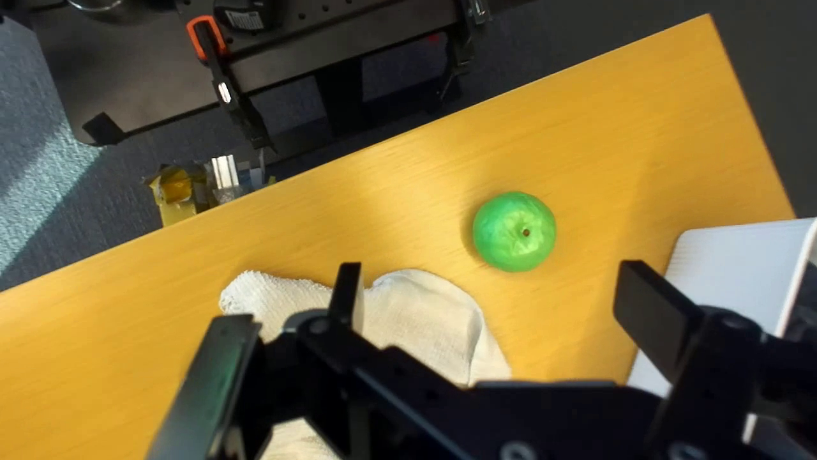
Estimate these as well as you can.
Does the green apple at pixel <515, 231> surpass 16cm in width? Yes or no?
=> No
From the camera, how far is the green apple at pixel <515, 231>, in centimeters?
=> 43.1cm
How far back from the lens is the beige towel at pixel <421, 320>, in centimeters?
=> 47.0cm
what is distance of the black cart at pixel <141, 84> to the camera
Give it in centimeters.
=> 47.1cm
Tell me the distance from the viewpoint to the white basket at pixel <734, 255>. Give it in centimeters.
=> 42.5cm
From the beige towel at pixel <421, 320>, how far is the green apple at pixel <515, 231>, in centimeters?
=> 13.0cm
